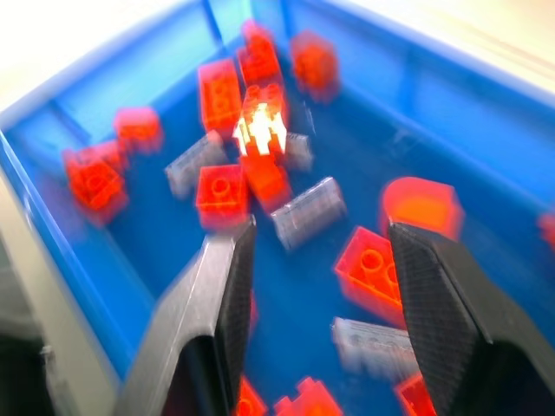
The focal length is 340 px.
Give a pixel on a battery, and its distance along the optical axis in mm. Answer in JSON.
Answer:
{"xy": [308, 212], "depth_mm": 197}

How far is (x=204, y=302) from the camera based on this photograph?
2.49 inches

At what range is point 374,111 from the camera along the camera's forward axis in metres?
0.22

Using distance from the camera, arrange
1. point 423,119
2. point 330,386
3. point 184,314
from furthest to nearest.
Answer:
1. point 423,119
2. point 330,386
3. point 184,314

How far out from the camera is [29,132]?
22.4cm

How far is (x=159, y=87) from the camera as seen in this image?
266mm

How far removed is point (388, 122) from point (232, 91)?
0.366 feet

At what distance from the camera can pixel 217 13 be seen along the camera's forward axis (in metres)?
0.27

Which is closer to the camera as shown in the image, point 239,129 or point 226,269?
point 226,269

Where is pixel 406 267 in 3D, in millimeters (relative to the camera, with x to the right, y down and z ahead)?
(35, 16, 90)

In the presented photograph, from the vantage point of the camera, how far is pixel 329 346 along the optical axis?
0.17 metres

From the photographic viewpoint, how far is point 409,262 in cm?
8.8

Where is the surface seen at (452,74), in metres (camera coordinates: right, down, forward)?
(0.088, -0.065, 0.166)

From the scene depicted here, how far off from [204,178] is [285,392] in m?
0.13

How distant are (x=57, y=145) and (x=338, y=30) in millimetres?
205

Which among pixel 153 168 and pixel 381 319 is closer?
pixel 381 319

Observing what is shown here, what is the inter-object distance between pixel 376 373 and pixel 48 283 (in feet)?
0.68

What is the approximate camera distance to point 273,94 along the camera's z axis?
0.791 ft
